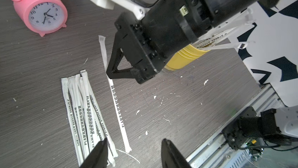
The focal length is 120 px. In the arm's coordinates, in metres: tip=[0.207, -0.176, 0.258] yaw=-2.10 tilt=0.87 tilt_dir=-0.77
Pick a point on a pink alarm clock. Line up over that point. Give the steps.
Pink alarm clock: at (42, 13)
Going straight down, the gripper lands at: (108, 134)
Gap right in the picture ≈ -0.187 m
Gap up in the picture ≈ 0.267 m
Picture right, in the arm's axes = (cos(yaw), sin(yaw)) = (cos(-2.10), sin(-2.10)) = (-0.505, -0.863)
Picture up, in the arm's axes = (-sin(yaw), cos(yaw)) = (0.863, -0.505)
Move = gap right × picture right + gap up × picture up = -0.187 × (-0.505, -0.863) + 0.267 × (0.863, -0.505) = (0.325, 0.027) m
New position = tip + move = (0.207, -0.176) + (0.325, 0.027) = (0.532, -0.149) m
Length of the move = √(0.325² + 0.027²) = 0.326 m
Lined up to begin with (within 0.02 m)? 0.326 ≥ 0.02, so no
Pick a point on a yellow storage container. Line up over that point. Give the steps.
Yellow storage container: at (183, 60)
Going straight down, the gripper lands at: (108, 134)
Gap right in the picture ≈ 0.185 m
Gap up in the picture ≈ 0.182 m
Picture right, in the arm's axes = (cos(yaw), sin(yaw)) = (cos(-2.10), sin(-2.10)) = (-0.505, -0.863)
Picture up, in the arm's axes = (-sin(yaw), cos(yaw)) = (0.863, -0.505)
Move = gap right × picture right + gap up × picture up = 0.185 × (-0.505, -0.863) + 0.182 × (0.863, -0.505) = (0.064, -0.252) m
New position = tip + move = (0.207, -0.176) + (0.064, -0.252) = (0.271, -0.428) m
Length of the move = √(0.064² + (-0.252)²) = 0.260 m
Lined up to begin with (within 0.02 m)? 0.260 ≥ 0.02, so no
